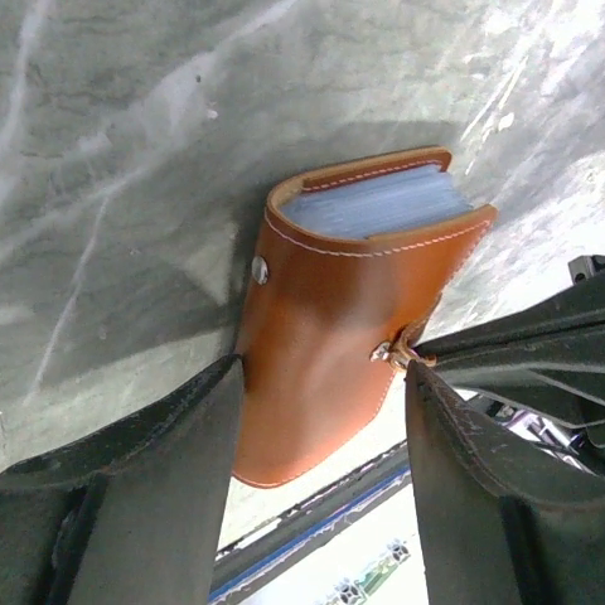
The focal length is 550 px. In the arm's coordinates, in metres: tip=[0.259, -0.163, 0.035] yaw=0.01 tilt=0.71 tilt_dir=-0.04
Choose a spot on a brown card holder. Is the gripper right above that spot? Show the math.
Brown card holder: at (342, 299)
Going straight down, the gripper lands at: (321, 366)
Gap right in the picture ≈ 0.007 m
Gap up in the picture ≈ 0.024 m
Picture right, in the arm's axes = (cos(yaw), sin(yaw)) = (cos(0.01), sin(0.01)) = (1.000, 0.010)
Picture up, in the arm's axes = (-sin(yaw), cos(yaw)) = (-0.010, 1.000)
Move = gap right · picture right + gap up · picture up = 0.007 · (1.000, 0.010) + 0.024 · (-0.010, 1.000) = (0.007, 0.024) m
New position = tip + move = (0.259, -0.163) + (0.007, 0.024) = (0.266, -0.139) m
Distance to move = √(0.007² + 0.024²) = 0.025 m
Lined up (within 0.02 m)? 0.025 ≥ 0.02, so no
